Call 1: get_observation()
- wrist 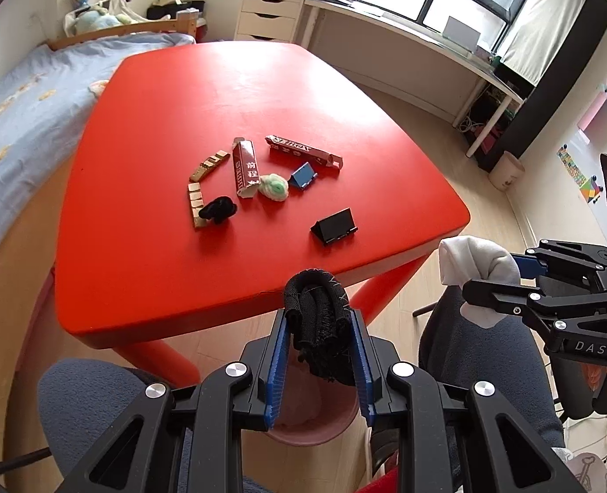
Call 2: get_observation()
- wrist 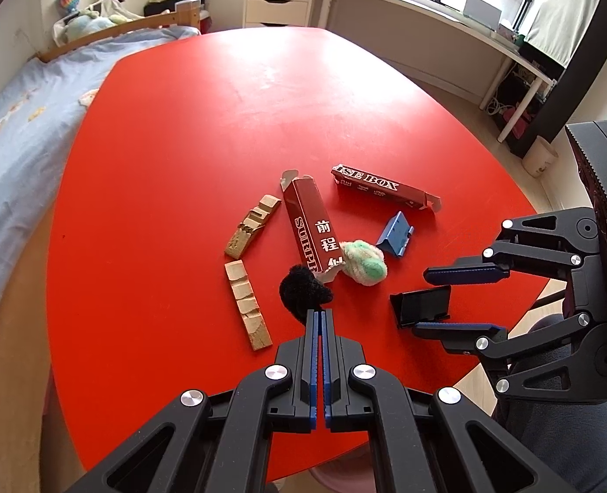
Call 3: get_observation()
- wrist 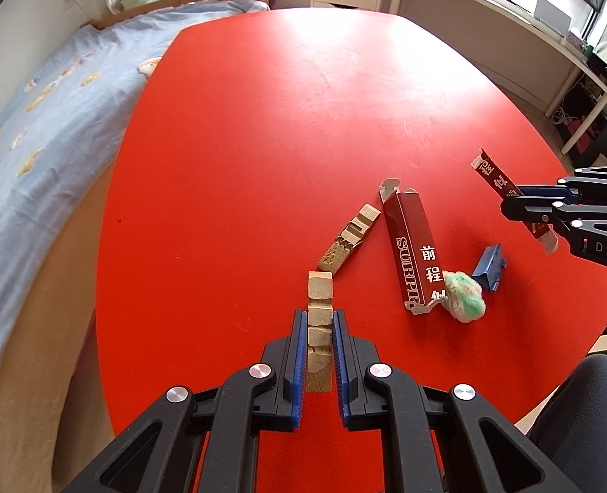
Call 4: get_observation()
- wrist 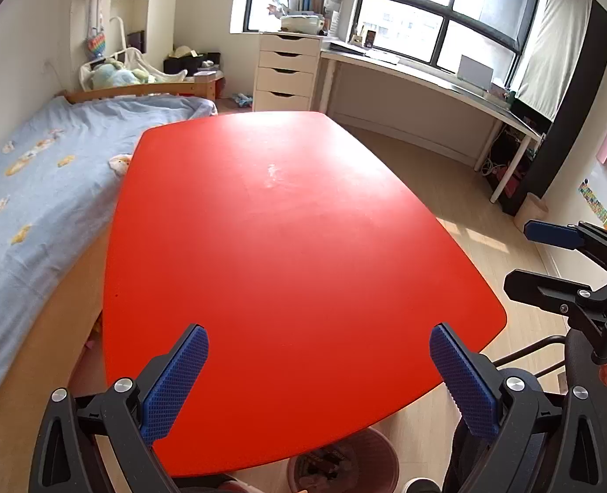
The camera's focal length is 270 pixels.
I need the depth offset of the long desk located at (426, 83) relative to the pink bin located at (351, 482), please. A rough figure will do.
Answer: ~67 cm.
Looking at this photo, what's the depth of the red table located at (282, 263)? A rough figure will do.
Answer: ~33 cm.
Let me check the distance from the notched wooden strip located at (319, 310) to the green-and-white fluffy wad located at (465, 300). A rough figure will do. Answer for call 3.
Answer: ~9 cm.
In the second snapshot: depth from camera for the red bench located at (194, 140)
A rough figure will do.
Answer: ~24 cm.
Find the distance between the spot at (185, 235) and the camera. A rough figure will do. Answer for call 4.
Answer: ~34 cm.
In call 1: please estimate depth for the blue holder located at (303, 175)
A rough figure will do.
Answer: ~28 cm.
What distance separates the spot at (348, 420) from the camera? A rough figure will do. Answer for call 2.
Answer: ~6 cm.
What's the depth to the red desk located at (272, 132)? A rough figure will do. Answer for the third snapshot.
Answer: ~22 cm.
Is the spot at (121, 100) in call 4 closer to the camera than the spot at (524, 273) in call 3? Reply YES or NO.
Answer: NO.
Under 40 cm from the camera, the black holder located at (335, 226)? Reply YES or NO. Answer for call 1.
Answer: YES.
